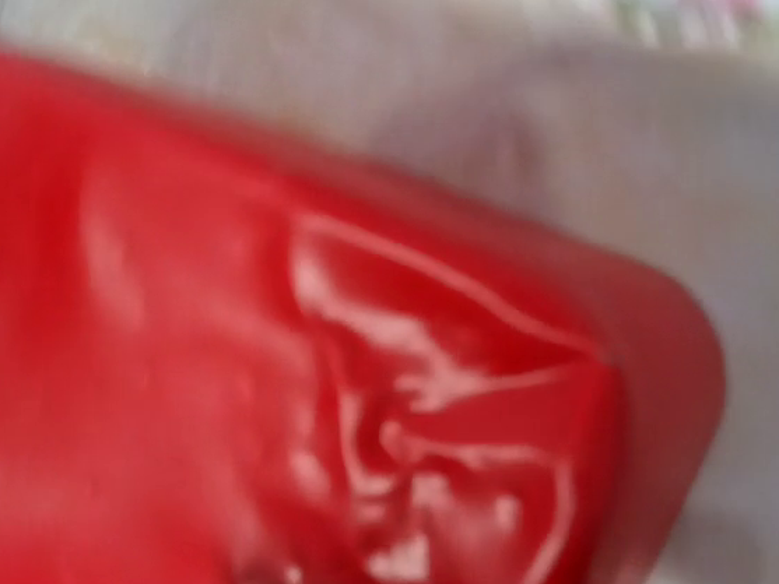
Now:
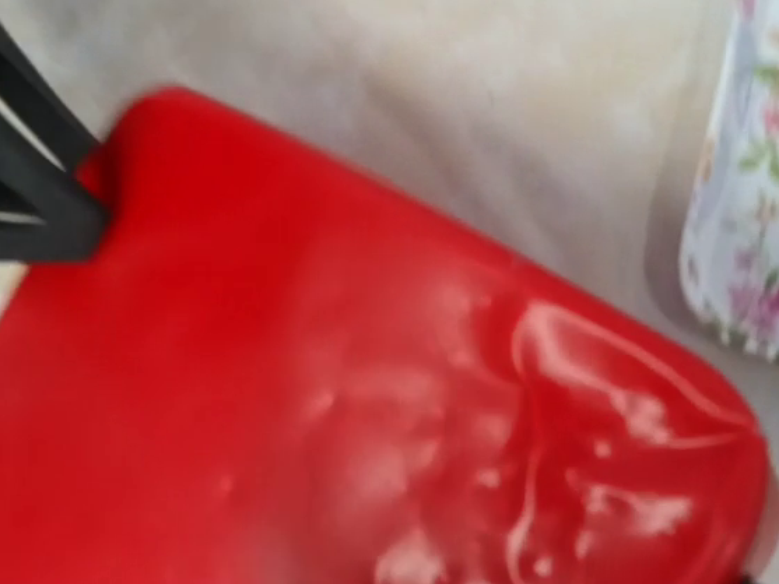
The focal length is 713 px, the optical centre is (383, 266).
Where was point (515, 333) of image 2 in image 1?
moved
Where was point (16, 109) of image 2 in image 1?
out of view
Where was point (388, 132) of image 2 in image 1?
out of view
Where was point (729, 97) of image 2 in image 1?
out of view
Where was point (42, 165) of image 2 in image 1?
out of view
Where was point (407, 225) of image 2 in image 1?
moved
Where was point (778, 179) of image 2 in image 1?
out of view
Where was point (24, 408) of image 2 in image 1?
out of view
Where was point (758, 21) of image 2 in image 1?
out of view
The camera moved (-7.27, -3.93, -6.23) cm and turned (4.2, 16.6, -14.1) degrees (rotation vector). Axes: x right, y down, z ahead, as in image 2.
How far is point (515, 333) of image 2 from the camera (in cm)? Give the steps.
Same point in image 1: it moved, so can't triangulate
Estimated depth ≈ 14.9 cm
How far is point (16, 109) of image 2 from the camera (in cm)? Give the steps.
Same point in image 1: out of view, so can't triangulate
Estimated depth ≈ 17.1 cm
